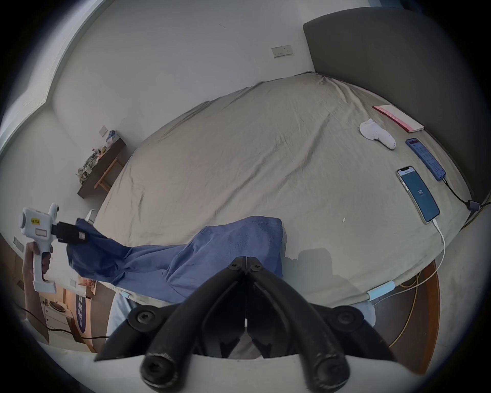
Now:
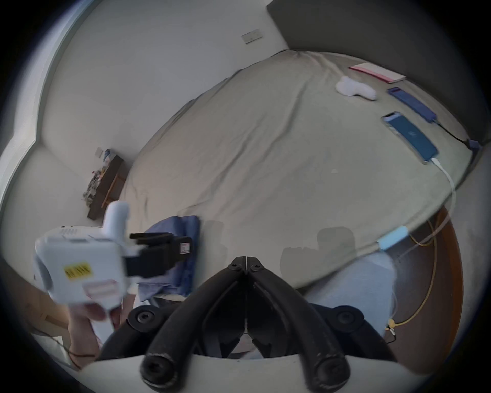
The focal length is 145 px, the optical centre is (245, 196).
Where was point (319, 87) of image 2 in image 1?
[341, 123]
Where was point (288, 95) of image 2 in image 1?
[309, 124]
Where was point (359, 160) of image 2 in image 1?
[369, 213]
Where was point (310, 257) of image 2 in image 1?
[307, 299]
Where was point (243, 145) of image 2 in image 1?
[256, 168]
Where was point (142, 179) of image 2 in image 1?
[142, 172]
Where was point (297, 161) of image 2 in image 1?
[310, 201]
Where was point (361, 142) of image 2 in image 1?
[374, 193]
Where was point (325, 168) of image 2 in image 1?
[336, 215]
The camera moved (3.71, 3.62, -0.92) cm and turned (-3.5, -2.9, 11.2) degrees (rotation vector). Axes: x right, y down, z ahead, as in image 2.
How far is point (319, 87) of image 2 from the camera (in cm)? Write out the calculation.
Same point in image 1: (341, 123)
Lens distortion: too large to triangulate
Depth ≈ 35.0 cm
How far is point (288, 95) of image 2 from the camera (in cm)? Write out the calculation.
Same point in image 1: (309, 124)
Lens distortion: too large to triangulate
Depth ≈ 40.4 cm
